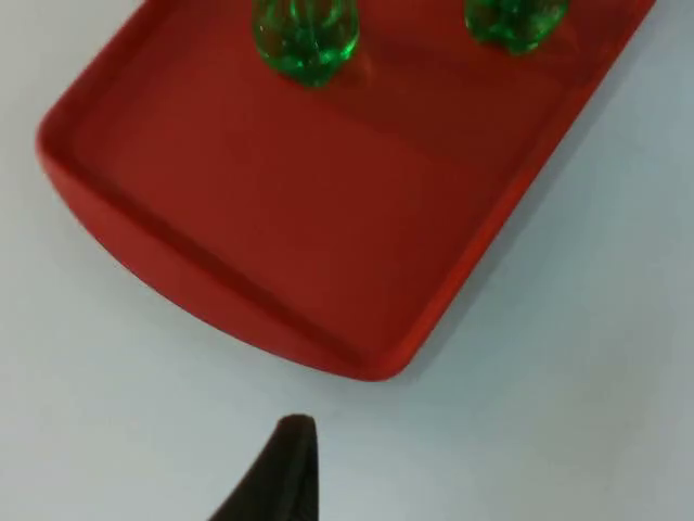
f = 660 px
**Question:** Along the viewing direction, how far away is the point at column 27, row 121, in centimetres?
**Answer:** roughly 40.7 centimetres

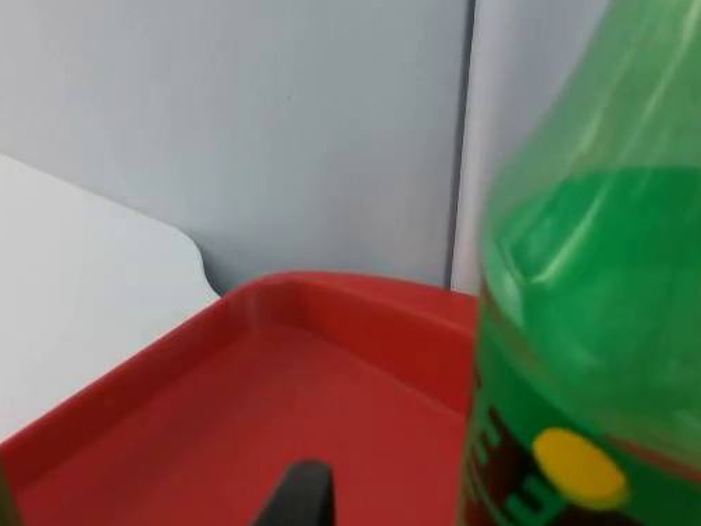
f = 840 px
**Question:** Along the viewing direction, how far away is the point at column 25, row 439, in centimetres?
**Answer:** roughly 27.7 centimetres

